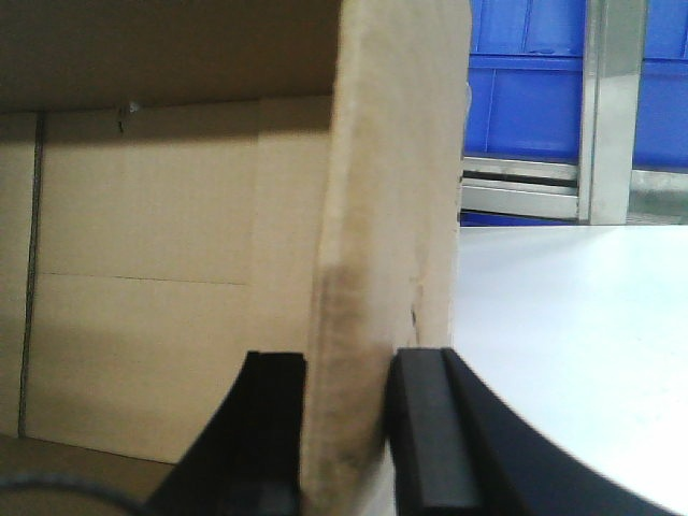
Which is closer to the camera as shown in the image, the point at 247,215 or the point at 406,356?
the point at 406,356

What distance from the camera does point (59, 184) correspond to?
0.42 metres

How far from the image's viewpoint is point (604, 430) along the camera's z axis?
48.5cm

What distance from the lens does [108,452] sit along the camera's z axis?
1.252 ft

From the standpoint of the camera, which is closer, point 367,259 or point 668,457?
point 367,259

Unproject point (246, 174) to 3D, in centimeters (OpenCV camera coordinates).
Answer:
(-6.7, -4.5, 36.6)

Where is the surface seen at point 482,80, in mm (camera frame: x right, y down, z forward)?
(189, -218, 732)

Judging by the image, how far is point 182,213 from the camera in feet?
1.25

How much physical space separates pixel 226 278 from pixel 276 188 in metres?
0.07

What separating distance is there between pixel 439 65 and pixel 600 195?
0.70 meters

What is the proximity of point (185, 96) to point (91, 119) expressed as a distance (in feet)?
0.34

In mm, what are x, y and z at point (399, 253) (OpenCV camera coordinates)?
(12, 3, 113)

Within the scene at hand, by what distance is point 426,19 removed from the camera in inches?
5.03

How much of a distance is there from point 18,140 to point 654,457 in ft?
1.94

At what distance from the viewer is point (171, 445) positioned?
0.37m

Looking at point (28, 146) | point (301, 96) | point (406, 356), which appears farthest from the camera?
point (28, 146)

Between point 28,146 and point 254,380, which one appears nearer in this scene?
point 254,380

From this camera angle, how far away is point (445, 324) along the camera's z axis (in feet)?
0.73

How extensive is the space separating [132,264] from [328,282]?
1.149 feet

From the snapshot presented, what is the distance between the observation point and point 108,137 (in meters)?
0.41

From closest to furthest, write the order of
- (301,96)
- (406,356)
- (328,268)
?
(328,268) → (406,356) → (301,96)

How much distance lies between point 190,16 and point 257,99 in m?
0.10

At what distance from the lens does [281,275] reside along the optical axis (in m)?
0.35
